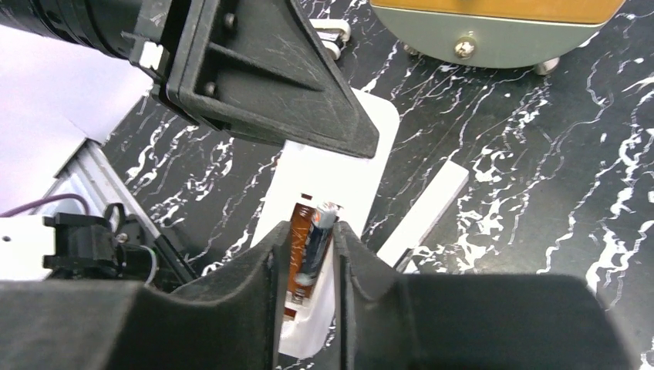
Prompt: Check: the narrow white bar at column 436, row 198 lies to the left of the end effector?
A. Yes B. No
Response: B

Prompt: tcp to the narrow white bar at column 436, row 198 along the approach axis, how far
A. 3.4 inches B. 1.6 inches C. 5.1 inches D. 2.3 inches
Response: C

